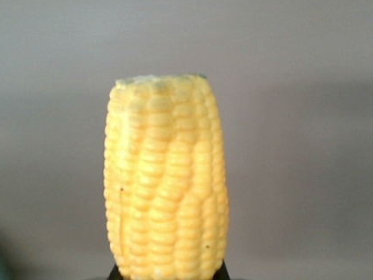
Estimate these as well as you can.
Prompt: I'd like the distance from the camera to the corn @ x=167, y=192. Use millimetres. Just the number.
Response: 114

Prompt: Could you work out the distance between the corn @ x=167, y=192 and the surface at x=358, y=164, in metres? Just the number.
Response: 0.238

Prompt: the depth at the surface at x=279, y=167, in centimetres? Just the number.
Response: 30.8

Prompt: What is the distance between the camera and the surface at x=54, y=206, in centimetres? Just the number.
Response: 36.9

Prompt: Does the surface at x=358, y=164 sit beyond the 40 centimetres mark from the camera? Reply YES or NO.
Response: NO

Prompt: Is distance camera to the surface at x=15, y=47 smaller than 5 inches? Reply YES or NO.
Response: NO

